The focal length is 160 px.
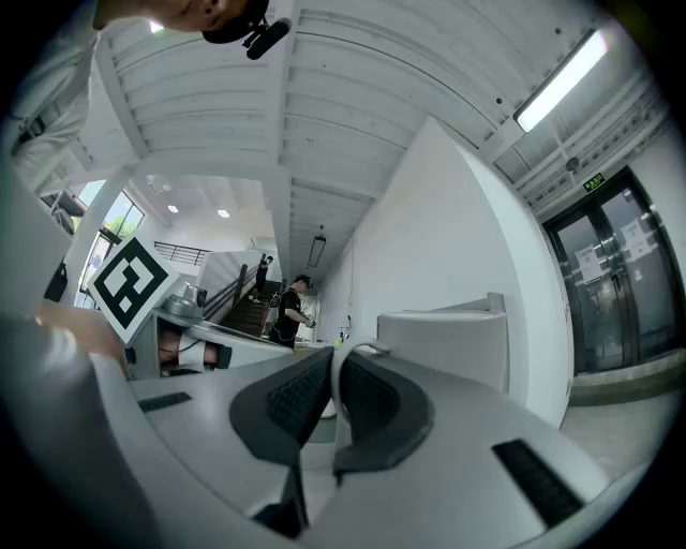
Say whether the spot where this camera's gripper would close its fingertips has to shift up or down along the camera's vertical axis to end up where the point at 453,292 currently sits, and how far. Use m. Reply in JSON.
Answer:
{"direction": "down", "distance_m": 0.057}

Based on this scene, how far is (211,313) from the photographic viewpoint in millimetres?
3177

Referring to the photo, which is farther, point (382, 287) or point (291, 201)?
point (291, 201)

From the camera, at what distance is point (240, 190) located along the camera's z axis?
2.973 meters

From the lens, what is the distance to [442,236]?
87.0cm

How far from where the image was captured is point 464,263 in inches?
27.53

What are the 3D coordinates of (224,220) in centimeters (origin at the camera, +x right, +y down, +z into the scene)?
(-327.3, -142.0, 385.3)

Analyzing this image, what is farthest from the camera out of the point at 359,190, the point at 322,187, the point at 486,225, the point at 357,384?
the point at 322,187

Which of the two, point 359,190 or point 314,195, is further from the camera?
point 314,195

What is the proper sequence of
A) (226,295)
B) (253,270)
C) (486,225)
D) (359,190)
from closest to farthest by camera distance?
(486,225) < (359,190) < (226,295) < (253,270)

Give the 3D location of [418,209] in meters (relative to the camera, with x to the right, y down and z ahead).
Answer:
(0.590, -0.471, 1.128)

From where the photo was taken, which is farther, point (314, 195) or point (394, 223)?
point (314, 195)

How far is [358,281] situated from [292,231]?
5.387 ft

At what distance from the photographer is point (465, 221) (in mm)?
709

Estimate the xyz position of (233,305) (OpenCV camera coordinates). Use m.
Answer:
(-3.209, 1.010, 4.227)

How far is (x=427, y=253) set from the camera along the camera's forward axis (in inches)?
38.89

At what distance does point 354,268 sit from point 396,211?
1159 mm

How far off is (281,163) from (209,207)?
3298mm

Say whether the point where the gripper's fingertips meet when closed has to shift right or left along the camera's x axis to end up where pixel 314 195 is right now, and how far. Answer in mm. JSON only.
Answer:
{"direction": "left", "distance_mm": 369}

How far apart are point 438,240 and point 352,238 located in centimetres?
202.9

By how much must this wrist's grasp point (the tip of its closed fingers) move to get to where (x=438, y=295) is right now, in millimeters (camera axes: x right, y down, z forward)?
(562, 86, 730)

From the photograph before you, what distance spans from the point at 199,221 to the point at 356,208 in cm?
472.6

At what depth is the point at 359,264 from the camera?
223.4 cm

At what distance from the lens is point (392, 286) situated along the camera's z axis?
1333 mm

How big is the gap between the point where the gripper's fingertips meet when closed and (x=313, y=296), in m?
5.768

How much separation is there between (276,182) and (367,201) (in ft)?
4.007

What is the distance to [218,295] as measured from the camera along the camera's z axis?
3.415 m
